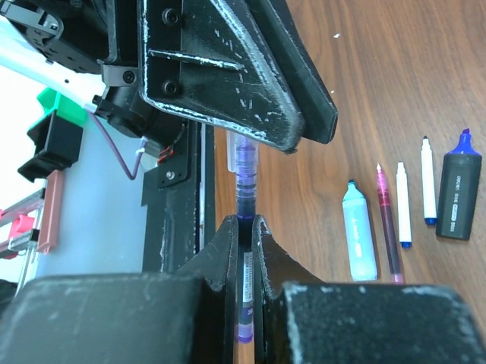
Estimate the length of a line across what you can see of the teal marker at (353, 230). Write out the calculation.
Physical size ≈ 2.3 cm
Endpoints: (345, 232), (369, 229)
Apparent size = √((369 − 345)² + (232 − 229)²) = 24 px
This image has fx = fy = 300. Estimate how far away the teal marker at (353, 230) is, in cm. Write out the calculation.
Distance from the camera = focal length × physical size ÷ apparent size = 300 × 2.3 ÷ 24 = 28.8 cm
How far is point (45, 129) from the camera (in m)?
0.750
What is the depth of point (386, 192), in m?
0.291
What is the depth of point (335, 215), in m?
0.321
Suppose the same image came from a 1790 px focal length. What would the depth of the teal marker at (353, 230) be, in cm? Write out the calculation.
Distance from the camera = focal length × physical size ÷ apparent size = 1790 × 2.3 ÷ 24 = 171.5 cm
